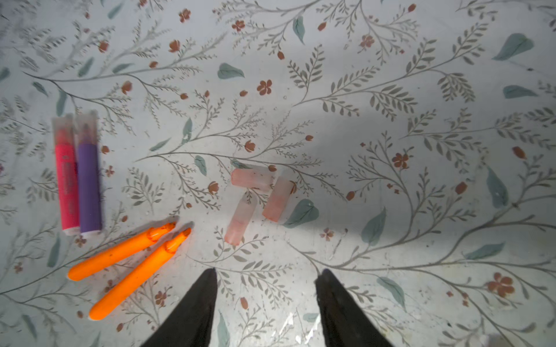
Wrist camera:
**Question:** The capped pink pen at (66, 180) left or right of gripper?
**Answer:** Left.

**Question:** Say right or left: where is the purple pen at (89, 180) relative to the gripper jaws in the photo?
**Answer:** Left.

